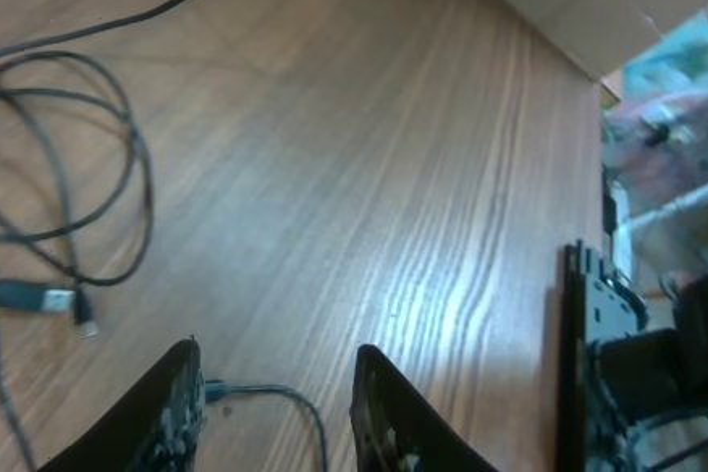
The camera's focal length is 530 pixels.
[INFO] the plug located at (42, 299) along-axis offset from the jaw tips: 15.0 cm
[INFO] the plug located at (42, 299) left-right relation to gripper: left
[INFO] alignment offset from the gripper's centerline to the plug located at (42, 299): left: 12.8 cm; down: 10.6 cm
